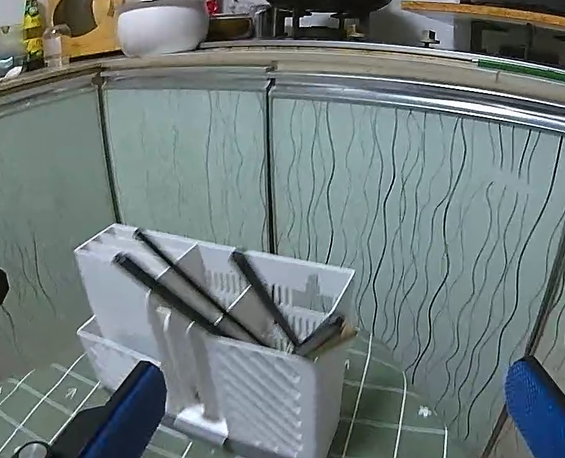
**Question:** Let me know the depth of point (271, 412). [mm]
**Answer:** Roughly 300mm from the viewpoint.

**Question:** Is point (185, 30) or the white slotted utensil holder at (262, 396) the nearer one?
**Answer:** The white slotted utensil holder at (262, 396) is in front.

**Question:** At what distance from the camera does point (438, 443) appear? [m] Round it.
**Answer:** Its depth is about 0.36m.

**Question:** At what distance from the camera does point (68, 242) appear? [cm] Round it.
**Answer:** Looks like 87cm.

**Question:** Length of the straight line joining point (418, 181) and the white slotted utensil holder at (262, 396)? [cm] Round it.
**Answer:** That's roughly 37cm.

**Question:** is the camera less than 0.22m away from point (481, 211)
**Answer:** no

